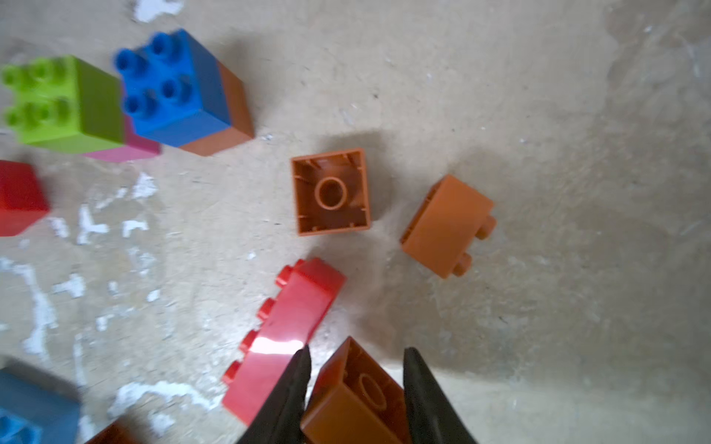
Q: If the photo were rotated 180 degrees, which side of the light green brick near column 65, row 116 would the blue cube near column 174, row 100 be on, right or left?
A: left
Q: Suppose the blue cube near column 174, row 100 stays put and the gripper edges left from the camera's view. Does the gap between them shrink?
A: yes
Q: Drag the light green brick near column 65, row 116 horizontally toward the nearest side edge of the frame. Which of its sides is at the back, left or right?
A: right
